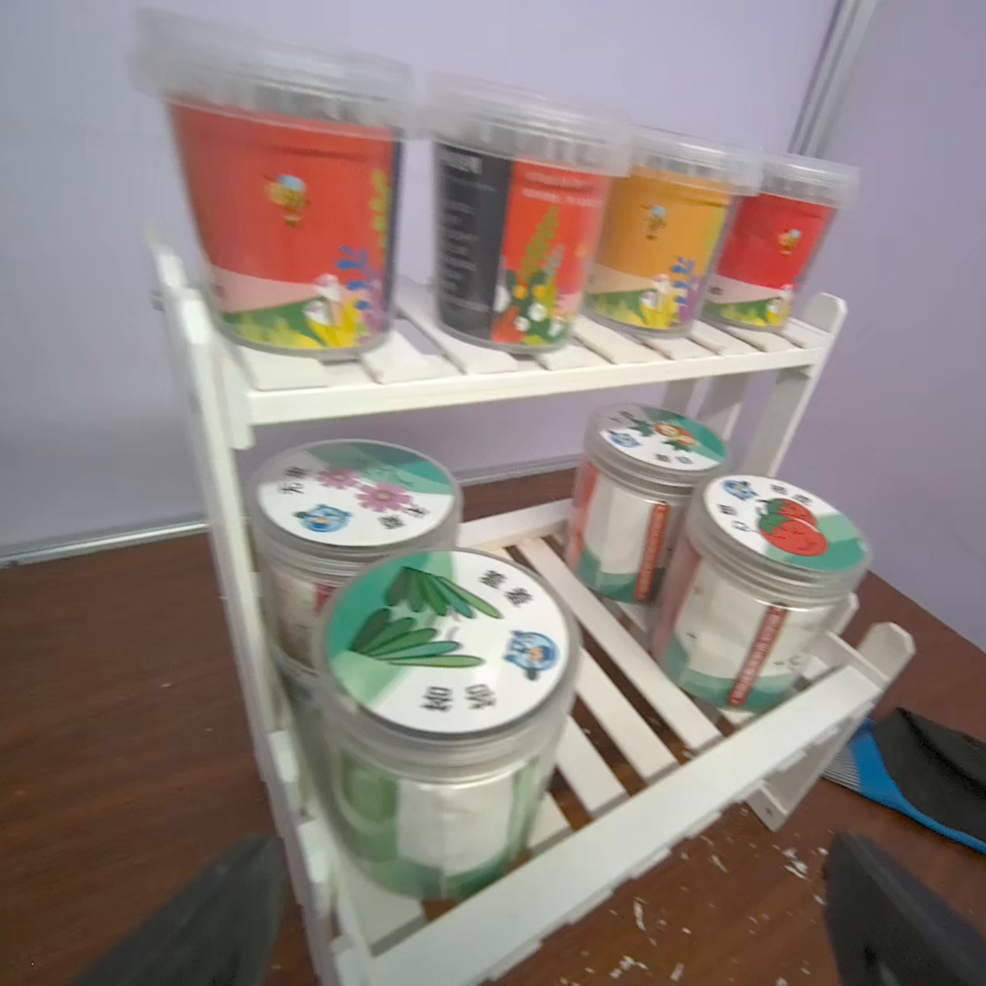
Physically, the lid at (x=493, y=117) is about 6.1 centimetres in length.
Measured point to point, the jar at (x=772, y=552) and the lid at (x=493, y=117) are 17.9 centimetres apart.
